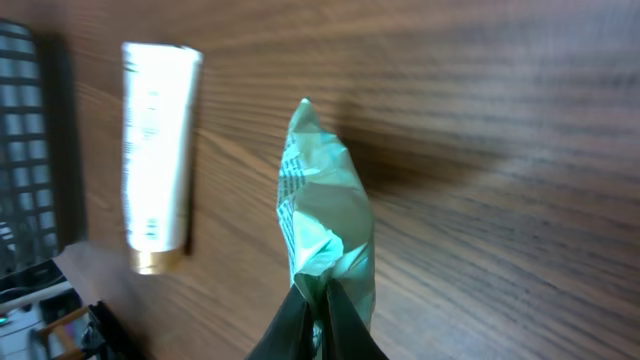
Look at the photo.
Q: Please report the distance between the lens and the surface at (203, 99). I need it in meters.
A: About 0.284 m.
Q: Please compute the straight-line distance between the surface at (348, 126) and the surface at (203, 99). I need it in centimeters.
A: Straight line: 15.1 cm.
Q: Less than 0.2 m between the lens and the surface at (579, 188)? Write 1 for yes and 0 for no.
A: 1
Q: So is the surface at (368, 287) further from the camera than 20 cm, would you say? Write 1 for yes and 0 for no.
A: 0
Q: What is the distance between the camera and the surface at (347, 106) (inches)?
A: 7.8 in or so.
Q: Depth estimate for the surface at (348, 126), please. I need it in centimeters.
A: The camera is 19.9 cm from the surface at (348, 126).
